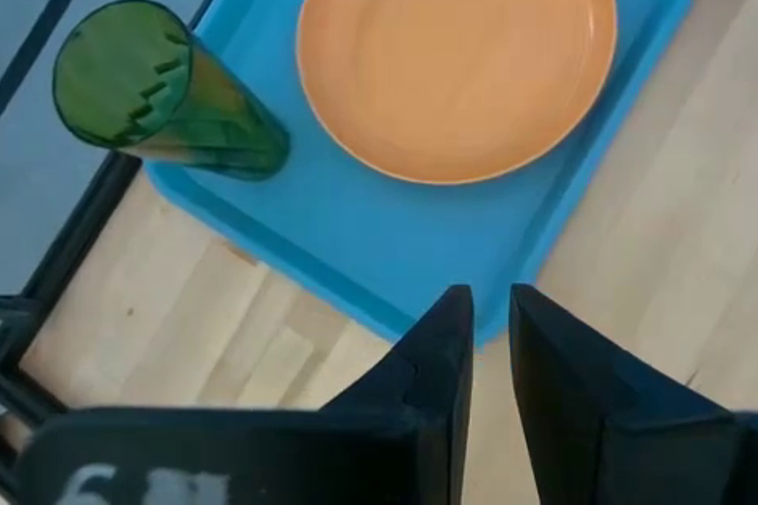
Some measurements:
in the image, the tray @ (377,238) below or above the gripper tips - above
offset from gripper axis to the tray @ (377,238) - left by 5.9 centimetres; down by 10.1 centimetres
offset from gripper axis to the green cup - left by 20.6 centimetres; up by 1.1 centimetres
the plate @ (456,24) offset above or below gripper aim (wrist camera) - up by 6.1 centimetres
